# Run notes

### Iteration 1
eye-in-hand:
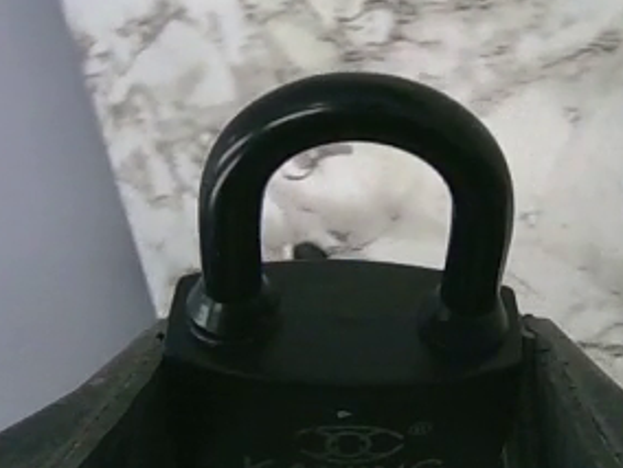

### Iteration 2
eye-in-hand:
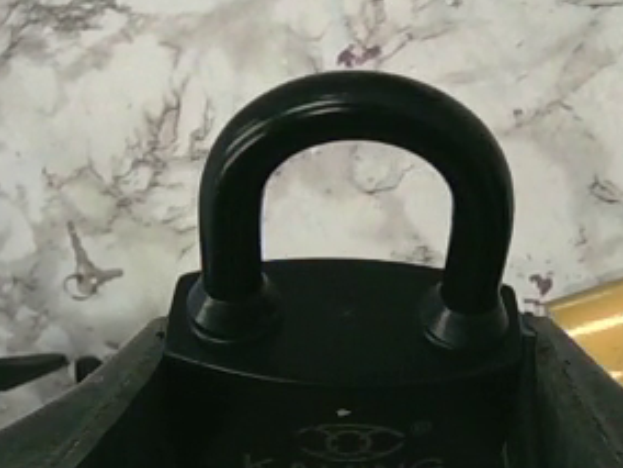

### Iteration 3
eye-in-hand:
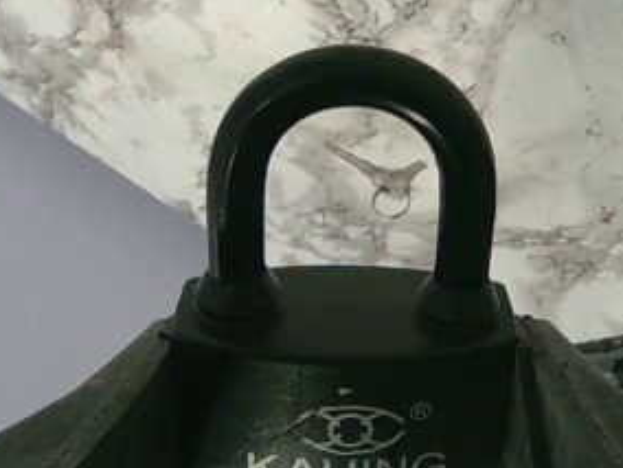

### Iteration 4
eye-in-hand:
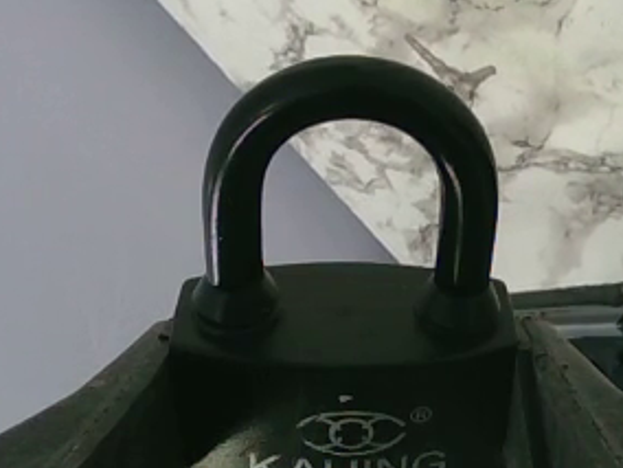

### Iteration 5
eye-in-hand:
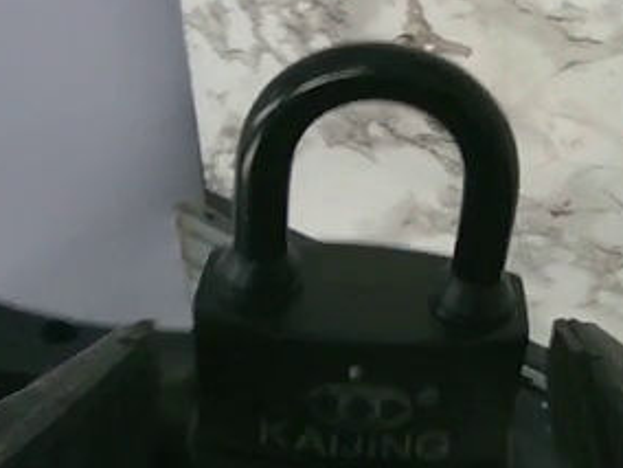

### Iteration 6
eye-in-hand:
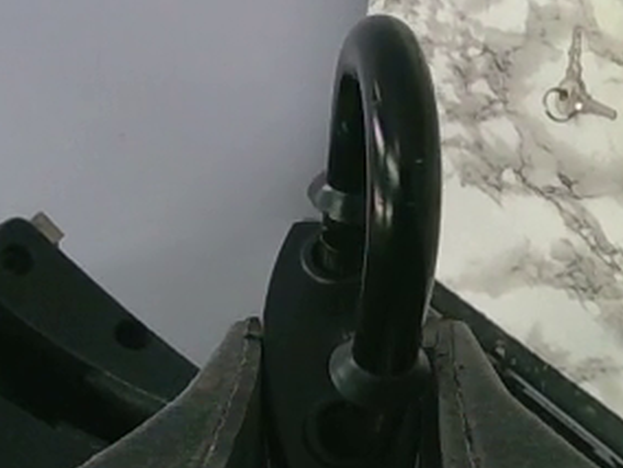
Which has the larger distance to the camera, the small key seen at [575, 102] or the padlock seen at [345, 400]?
The small key.

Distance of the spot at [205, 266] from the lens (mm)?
770 mm.

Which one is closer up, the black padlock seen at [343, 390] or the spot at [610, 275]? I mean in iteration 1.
The black padlock seen at [343, 390].

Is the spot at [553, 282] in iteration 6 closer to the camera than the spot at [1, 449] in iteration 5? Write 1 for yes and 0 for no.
0

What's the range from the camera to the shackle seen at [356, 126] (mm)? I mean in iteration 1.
100 mm.

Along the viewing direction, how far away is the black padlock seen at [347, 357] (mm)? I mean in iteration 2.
120 mm.

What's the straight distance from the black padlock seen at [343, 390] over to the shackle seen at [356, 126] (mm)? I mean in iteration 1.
36 mm.

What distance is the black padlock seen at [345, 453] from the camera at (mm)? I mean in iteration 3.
133 mm.

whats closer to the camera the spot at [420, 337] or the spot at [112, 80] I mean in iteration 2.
The spot at [420, 337].

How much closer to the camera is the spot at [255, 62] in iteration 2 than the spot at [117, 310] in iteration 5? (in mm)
319 mm.

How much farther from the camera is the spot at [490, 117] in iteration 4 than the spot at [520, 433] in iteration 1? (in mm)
315 mm.

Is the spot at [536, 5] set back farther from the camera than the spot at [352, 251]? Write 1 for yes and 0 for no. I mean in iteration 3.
0

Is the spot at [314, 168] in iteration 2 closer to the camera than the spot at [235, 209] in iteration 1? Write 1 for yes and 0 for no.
0

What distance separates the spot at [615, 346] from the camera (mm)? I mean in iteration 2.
300 mm.

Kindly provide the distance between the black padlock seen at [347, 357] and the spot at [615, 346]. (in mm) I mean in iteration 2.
209 mm.

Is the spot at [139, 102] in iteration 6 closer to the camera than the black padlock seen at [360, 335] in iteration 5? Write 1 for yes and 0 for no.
0

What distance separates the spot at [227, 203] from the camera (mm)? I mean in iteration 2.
111 mm.

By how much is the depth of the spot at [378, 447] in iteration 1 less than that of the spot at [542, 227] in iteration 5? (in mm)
283 mm.

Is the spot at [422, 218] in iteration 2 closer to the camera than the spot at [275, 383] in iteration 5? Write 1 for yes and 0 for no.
0

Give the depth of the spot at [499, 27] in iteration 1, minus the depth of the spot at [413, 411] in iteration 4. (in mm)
158 mm.

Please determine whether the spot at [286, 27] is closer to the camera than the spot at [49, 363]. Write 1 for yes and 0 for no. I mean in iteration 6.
0

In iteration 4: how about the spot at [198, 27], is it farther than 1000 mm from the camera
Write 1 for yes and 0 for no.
0

